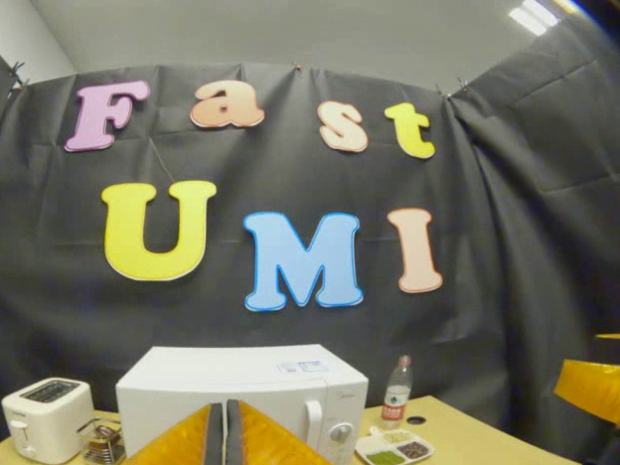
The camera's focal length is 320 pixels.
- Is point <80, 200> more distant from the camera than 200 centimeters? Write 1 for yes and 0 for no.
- 0
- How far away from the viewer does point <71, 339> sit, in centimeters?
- 65.5 centimeters or so.
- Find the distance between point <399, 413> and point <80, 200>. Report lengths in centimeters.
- Best guess: 116.3 centimeters.
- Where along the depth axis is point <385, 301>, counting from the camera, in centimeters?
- It's 99.8 centimeters away.
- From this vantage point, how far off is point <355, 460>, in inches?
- The depth is 21.2 inches.
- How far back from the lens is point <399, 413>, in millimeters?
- Looks like 689 millimeters.
